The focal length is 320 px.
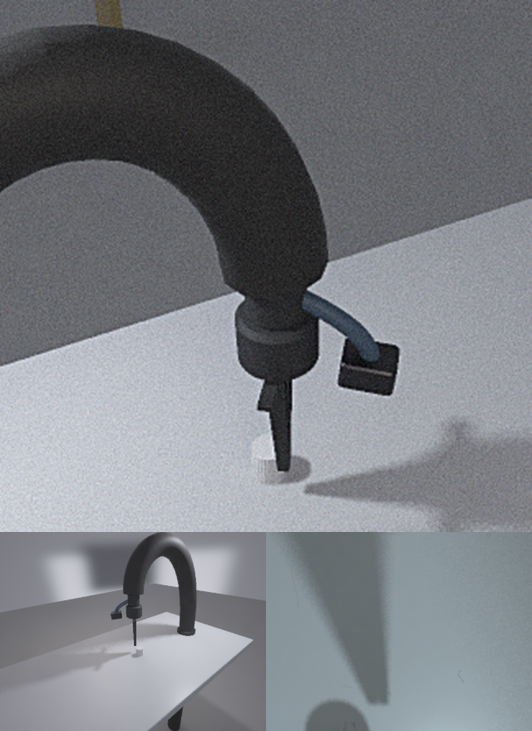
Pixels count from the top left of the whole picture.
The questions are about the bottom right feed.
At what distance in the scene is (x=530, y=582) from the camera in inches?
5.74

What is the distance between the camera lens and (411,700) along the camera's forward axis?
0.15 m

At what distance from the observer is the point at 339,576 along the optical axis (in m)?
0.15

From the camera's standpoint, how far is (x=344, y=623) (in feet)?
0.50

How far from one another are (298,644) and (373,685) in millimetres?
41

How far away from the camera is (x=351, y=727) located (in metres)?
0.16

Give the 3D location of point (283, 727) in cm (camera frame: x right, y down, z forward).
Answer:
(-5.6, 4.7, 15.7)

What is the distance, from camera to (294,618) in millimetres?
152

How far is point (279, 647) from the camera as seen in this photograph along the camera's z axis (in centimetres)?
15.4

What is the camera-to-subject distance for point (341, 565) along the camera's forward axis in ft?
0.49

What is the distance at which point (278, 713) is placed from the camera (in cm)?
15.7

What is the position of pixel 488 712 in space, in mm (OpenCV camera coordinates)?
(43, 39, 152)

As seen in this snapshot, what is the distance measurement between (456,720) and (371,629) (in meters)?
0.06

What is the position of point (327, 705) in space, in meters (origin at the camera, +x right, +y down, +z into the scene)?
(-0.034, 0.036, 0.155)
